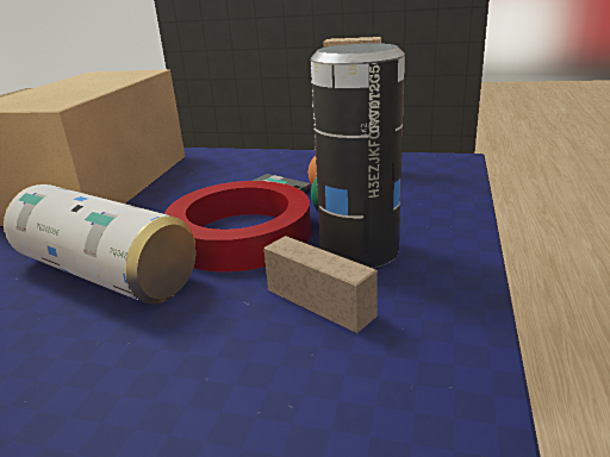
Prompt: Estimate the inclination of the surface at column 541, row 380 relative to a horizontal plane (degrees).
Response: 0

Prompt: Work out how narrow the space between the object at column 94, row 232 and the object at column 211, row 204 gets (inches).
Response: 0.3

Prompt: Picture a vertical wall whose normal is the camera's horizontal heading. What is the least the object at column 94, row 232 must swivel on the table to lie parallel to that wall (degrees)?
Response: 33

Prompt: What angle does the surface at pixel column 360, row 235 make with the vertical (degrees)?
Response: 0

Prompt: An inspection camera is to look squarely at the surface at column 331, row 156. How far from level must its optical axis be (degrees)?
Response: 0

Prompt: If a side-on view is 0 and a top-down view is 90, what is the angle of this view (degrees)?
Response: 26

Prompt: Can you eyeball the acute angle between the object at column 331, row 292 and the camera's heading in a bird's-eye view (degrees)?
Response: 46

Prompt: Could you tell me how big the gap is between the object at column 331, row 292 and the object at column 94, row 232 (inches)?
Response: 1.8

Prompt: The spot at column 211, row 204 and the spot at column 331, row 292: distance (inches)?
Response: 6.6

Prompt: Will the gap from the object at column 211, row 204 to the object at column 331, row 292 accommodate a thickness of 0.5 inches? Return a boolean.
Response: True

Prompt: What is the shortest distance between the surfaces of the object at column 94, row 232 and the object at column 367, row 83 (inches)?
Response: 3.2

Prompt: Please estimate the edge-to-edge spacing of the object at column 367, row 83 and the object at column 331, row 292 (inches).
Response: 1.0

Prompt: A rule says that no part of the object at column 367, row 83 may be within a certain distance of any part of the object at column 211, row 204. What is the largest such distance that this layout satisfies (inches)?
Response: 0.6

